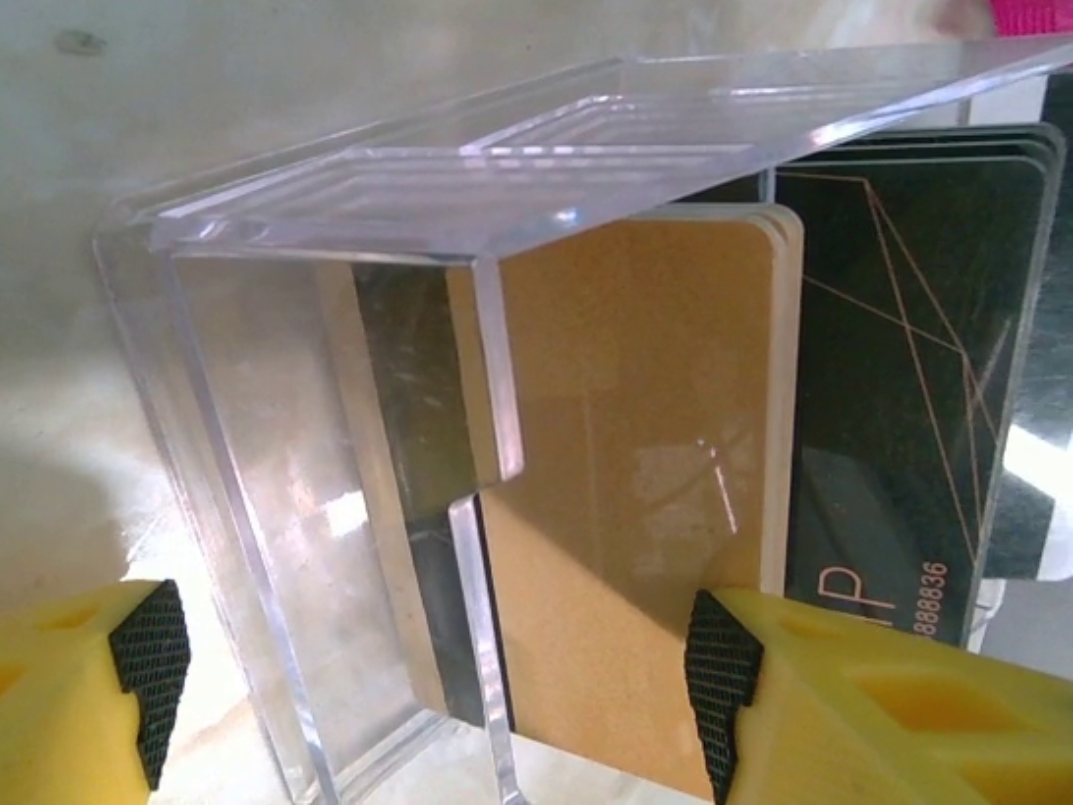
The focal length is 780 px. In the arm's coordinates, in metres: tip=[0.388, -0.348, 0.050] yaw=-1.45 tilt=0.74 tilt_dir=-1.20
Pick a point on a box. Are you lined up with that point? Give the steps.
Box: at (309, 454)
Where the gripper would land if lowered straight down: (299, 523)
Offset right in the image ≈ 0.002 m
Offset up in the image ≈ 0.010 m
Image right, in the arm's axes = (cos(yaw), sin(yaw)) = (cos(-1.45), sin(-1.45)) = (0.121, -0.993)
Image up, in the arm's axes = (-sin(yaw), cos(yaw)) = (0.993, 0.121)
Move = offset right × image right + offset up × image up = 0.002 × (0.121, -0.993) + 0.010 × (0.993, 0.121) = (0.010, -0.001) m
Target = tip + move = (0.388, -0.348) + (0.010, -0.001) = (0.398, -0.349) m
Distance to move = √(0.010² + (-0.001)²) = 0.010 m
Lined up (within 0.02 m)? 0.010 < 0.02, so yes
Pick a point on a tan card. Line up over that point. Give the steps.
Tan card: at (641, 454)
Where the gripper would land if lowered straight down: (299, 523)
Offset right in the image ≈ 0.018 m
Offset up in the image ≈ 0.022 m
Image right, in the arm's axes = (cos(yaw), sin(yaw)) = (cos(-1.45), sin(-1.45)) = (0.121, -0.993)
Image up, in the arm's axes = (-sin(yaw), cos(yaw)) = (0.993, 0.121)
Move = offset right × image right + offset up × image up = 0.018 × (0.121, -0.993) + 0.022 × (0.993, 0.121) = (0.024, -0.015) m
Target = tip + move = (0.388, -0.348) + (0.024, -0.015) = (0.412, -0.363) m
Distance to move = √(0.024² + (-0.015)²) = 0.028 m
Lined up before moving (within 0.02 m)? 0.028 ≥ 0.02, so no
